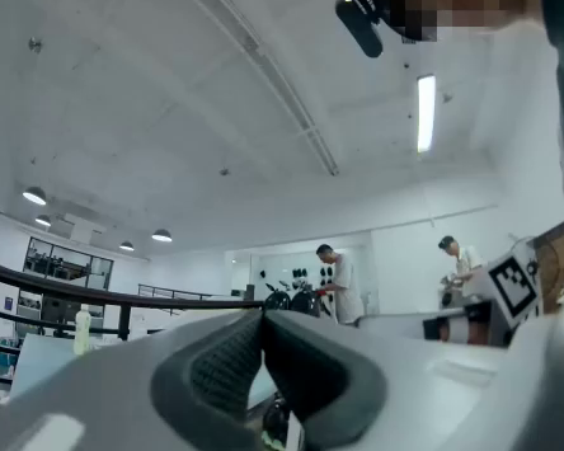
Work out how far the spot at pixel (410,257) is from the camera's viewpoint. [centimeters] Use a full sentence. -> The z-distance from the camera to the spot at pixel (410,257) is 313.4 cm.
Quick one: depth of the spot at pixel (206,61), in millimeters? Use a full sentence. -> Relative to the camera, the spot at pixel (206,61) sits at a depth of 1825 mm.
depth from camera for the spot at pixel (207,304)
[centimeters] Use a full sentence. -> The z-distance from the camera to the spot at pixel (207,304) is 153.4 cm.
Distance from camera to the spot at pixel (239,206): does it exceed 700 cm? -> No.
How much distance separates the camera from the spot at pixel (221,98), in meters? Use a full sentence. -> From the lens, the spot at pixel (221,98) is about 2.381 m away.
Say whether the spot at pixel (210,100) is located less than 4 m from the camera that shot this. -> Yes.
